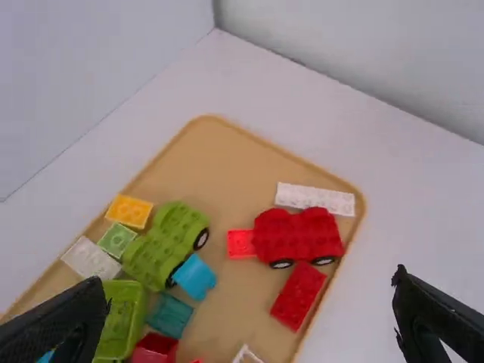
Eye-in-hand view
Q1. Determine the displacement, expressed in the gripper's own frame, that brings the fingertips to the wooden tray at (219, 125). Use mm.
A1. 42 mm left / 39 mm down / 352 mm forward

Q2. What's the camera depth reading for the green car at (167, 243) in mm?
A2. 315 mm

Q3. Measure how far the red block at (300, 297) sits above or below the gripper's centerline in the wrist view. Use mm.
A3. 158 mm down

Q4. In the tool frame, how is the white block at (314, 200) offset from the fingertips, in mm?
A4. 79 mm right / 103 mm down / 245 mm forward

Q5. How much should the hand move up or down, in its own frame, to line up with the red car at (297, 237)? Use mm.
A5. 117 mm down

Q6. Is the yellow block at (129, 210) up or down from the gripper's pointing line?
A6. Down

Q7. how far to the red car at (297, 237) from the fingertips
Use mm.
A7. 227 mm

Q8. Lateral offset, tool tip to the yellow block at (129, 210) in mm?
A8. 137 mm left

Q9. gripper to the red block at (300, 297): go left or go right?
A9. Right

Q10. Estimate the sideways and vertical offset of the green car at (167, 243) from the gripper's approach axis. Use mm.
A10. 87 mm left / 123 mm down

